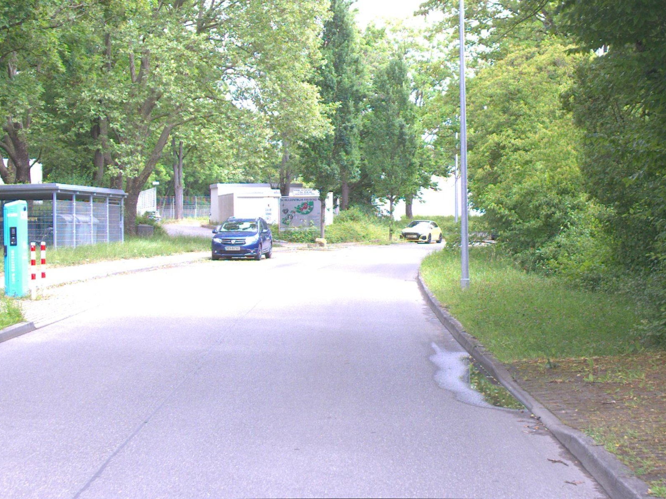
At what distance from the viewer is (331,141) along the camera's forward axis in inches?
2673

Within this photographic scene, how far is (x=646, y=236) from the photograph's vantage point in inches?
993

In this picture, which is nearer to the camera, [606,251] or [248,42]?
[606,251]

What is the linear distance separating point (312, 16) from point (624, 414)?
48858 mm

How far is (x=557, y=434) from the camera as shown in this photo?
10316mm

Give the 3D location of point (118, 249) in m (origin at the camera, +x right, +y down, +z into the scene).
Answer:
(-7.19, 0.00, 47.71)

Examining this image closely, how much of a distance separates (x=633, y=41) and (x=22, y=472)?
292 inches

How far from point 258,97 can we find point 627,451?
56599 millimetres

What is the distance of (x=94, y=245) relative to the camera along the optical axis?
48.6 m

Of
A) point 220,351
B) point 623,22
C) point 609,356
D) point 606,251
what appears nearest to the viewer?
point 623,22

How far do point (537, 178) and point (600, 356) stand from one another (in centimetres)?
1897

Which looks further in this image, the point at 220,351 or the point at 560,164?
the point at 560,164

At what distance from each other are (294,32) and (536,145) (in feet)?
91.3

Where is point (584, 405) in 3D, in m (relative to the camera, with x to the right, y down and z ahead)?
(2.05, 1.27, 11.61)

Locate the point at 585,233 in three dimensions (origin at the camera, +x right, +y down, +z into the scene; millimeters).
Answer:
(5300, -332, 29848)

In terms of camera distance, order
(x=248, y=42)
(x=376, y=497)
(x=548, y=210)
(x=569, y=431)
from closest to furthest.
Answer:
1. (x=376, y=497)
2. (x=569, y=431)
3. (x=548, y=210)
4. (x=248, y=42)

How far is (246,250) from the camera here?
164 feet

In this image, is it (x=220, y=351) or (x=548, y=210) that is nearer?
(x=220, y=351)

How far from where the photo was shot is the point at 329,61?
6298cm

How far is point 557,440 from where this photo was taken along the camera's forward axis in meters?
10.1

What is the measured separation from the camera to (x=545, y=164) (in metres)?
32.7

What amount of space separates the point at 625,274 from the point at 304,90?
1408 inches

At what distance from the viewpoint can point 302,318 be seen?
22.0 m
